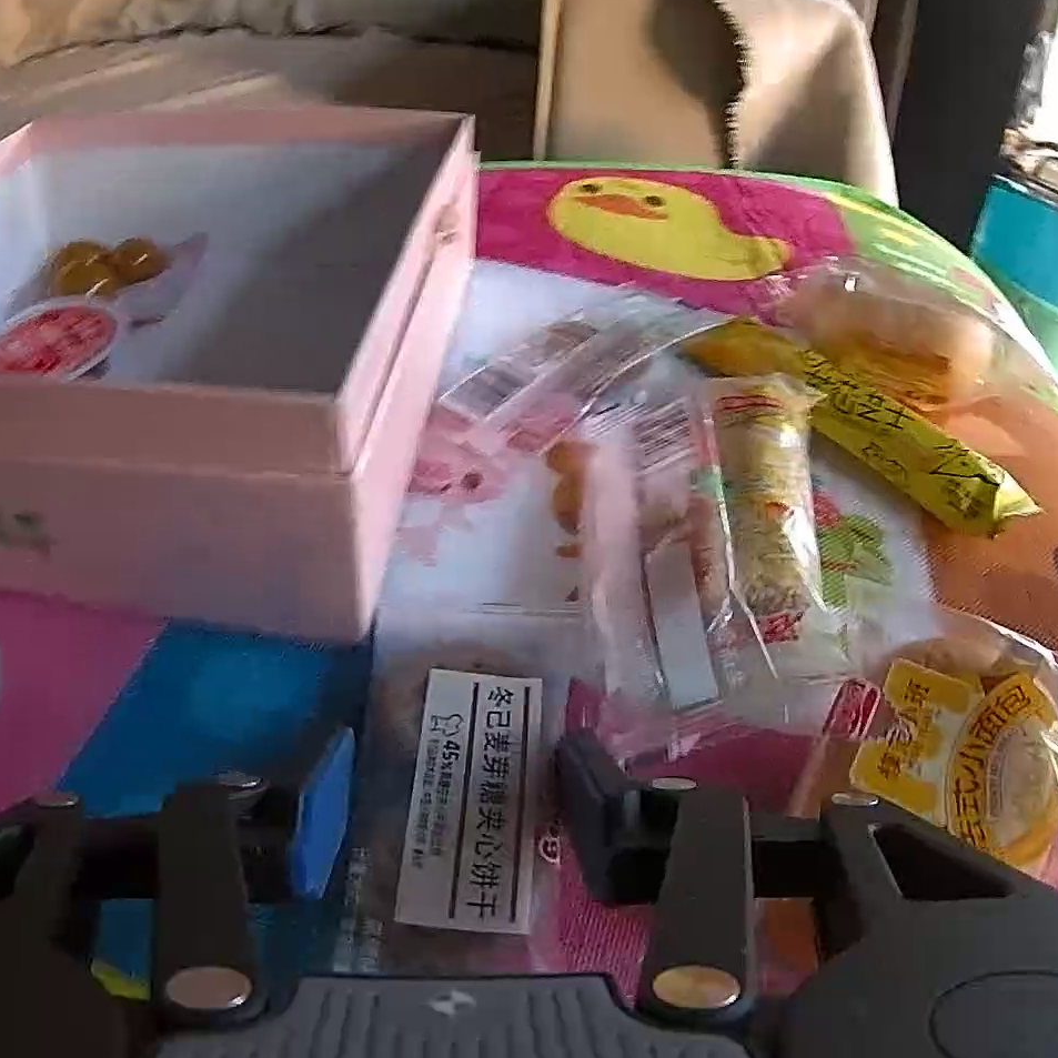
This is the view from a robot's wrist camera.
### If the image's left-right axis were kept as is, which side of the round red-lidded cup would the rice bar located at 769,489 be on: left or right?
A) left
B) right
B

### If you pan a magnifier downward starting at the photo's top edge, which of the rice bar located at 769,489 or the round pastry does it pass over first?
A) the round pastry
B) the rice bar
B

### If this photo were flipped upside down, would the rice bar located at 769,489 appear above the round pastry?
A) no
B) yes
A

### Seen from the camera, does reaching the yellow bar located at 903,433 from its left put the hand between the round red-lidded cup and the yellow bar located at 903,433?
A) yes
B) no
A

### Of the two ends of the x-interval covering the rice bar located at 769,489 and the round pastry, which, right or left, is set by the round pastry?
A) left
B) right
B

